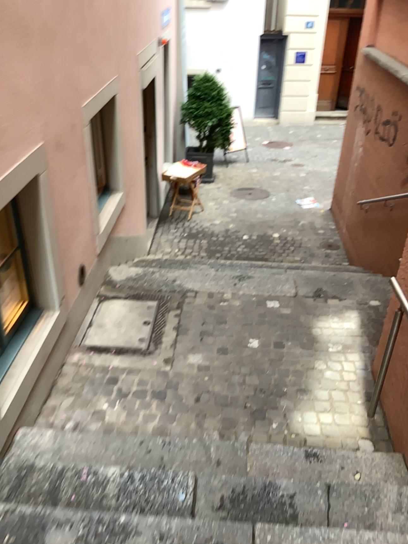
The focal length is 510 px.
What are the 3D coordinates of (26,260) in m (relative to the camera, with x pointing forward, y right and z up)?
(3.15, -1.10, 0.07)

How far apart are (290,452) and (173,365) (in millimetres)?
1136

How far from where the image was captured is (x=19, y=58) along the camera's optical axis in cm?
252

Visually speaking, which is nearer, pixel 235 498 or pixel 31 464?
pixel 235 498

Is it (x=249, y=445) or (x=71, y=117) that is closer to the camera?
(x=249, y=445)

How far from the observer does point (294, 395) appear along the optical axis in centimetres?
329

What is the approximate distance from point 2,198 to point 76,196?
4.15 ft

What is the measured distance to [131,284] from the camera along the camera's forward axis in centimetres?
453

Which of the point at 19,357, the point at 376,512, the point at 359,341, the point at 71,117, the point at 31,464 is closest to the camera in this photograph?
the point at 376,512

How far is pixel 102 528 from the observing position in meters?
1.95

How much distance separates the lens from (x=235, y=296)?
4394 mm

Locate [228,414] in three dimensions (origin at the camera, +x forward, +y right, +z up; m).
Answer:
(3.12, 0.15, -0.88)

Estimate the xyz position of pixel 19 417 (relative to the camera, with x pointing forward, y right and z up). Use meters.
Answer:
(2.79, -1.01, -0.80)

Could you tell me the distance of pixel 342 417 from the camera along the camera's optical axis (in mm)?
3106

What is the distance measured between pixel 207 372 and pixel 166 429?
62 centimetres

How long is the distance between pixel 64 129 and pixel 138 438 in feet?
6.50

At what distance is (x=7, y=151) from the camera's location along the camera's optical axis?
8.06ft

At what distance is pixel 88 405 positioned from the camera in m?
3.13

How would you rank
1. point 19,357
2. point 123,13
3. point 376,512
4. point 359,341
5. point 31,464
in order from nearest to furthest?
point 376,512 → point 31,464 → point 19,357 → point 359,341 → point 123,13

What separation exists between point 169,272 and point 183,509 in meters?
2.78

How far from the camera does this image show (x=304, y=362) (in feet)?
11.8

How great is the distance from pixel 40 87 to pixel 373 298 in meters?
3.08

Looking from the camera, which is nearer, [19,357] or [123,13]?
[19,357]
